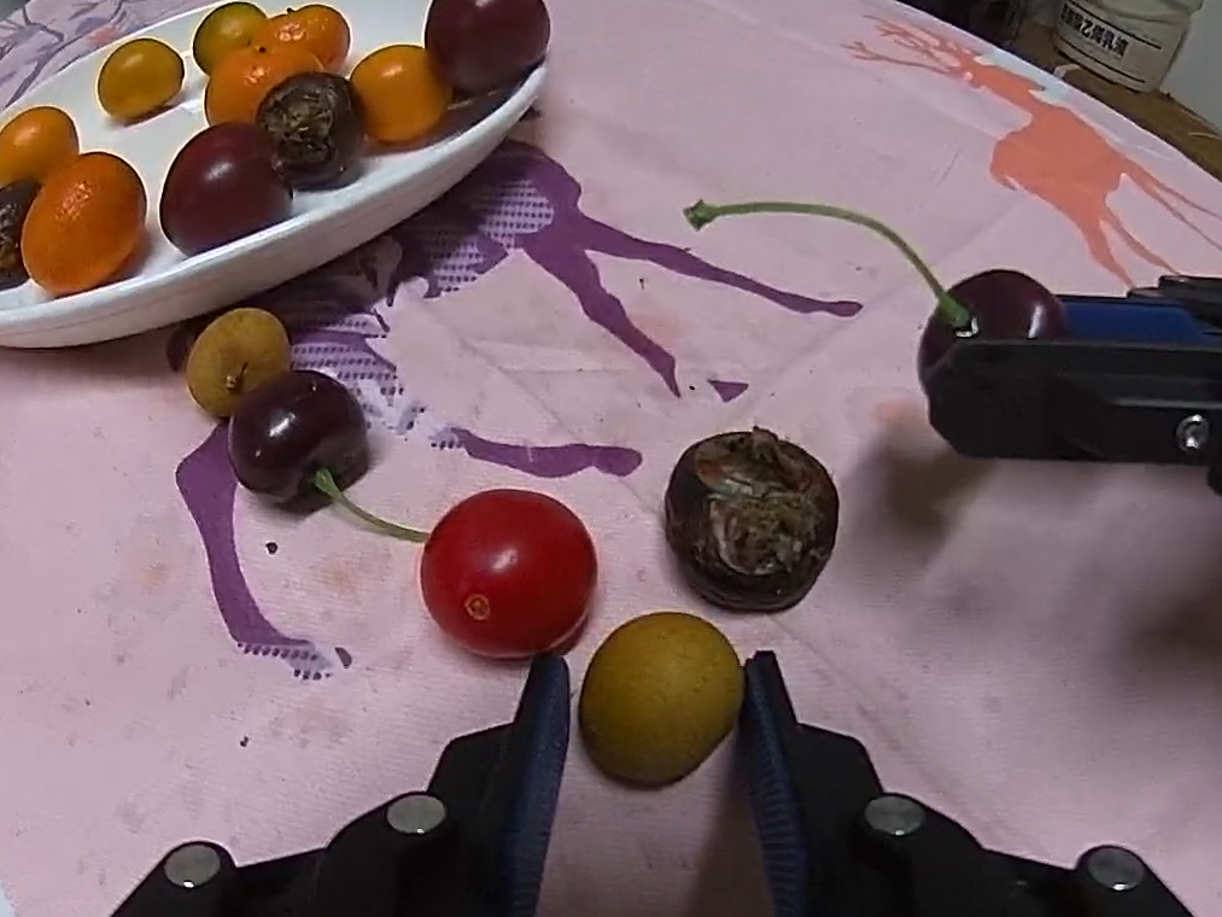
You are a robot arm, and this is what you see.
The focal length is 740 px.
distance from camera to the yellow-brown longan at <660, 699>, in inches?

4.3

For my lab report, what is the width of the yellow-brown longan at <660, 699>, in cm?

3.0

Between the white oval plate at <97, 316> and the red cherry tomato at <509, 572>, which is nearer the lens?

red cherry tomato

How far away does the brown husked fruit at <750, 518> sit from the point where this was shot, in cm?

13.3

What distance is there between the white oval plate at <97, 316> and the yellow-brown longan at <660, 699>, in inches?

6.0

